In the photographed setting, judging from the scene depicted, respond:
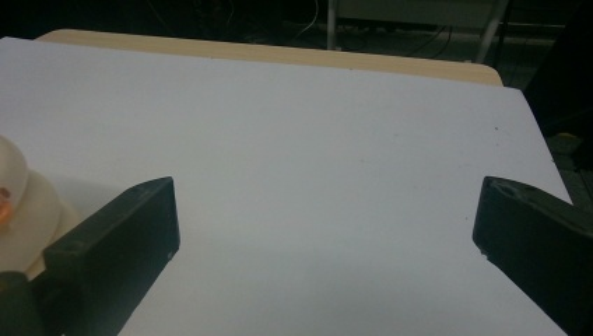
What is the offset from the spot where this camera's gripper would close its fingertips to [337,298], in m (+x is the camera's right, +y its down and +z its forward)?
(0.018, 0.077, 0.080)

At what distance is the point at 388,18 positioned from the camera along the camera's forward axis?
1604mm

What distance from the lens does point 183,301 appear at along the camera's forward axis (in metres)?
0.195

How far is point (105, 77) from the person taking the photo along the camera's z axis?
0.409m

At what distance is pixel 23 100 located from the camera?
0.377 metres

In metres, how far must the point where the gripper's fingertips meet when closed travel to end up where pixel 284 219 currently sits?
0.129

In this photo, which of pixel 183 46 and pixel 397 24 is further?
pixel 397 24

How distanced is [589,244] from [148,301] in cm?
21.7

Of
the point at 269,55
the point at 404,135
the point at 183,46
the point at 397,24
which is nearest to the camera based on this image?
the point at 404,135

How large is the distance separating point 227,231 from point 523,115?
0.315 m

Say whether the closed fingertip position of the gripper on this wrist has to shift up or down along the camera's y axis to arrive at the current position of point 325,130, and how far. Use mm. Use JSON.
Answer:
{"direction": "up", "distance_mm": 44}

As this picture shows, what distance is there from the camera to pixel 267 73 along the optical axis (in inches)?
15.56

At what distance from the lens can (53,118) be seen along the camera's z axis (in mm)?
346

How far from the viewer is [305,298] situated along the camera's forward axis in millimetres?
194

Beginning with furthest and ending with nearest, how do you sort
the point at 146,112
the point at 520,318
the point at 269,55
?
the point at 269,55, the point at 146,112, the point at 520,318

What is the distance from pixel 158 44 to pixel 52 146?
0.938 feet

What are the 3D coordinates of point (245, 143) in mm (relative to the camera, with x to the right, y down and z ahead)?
(-50, -24, 300)

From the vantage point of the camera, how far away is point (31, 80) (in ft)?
1.353

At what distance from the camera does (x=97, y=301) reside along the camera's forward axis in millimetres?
59

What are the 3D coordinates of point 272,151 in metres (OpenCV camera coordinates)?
(-0.023, -0.015, 0.290)

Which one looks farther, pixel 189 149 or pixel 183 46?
pixel 183 46

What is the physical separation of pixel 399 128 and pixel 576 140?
3.893ft

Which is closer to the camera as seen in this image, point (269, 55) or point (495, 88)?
point (495, 88)

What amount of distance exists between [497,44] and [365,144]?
6.355 ft

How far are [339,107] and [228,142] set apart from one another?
0.126m

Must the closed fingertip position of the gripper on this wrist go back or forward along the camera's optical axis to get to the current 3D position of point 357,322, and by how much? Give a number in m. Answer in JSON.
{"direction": "forward", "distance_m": 0.070}

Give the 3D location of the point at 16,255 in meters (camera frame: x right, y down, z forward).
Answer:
(-0.157, 0.049, 0.170)
